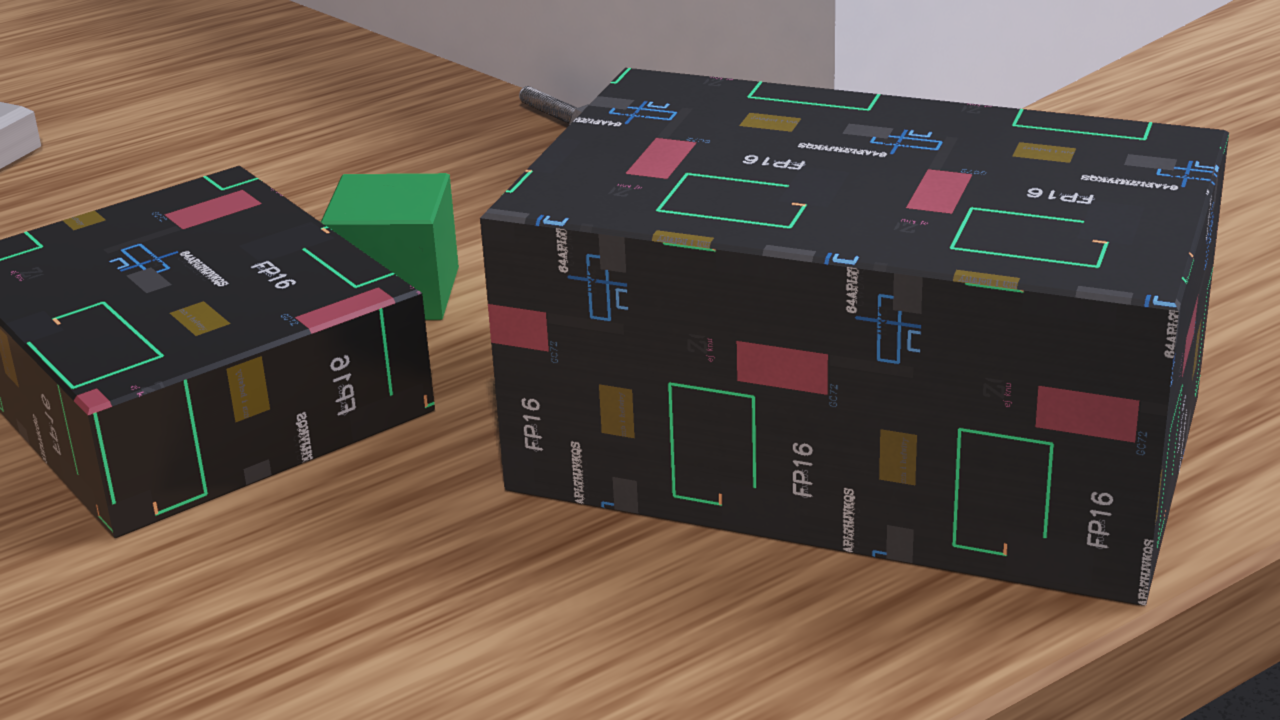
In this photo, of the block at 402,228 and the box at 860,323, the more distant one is the block.
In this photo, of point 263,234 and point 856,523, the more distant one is point 263,234.
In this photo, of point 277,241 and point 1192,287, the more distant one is point 277,241.
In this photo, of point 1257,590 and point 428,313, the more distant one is point 428,313.
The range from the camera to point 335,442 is 0.397 m.
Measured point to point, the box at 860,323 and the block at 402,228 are 0.132 m apart.
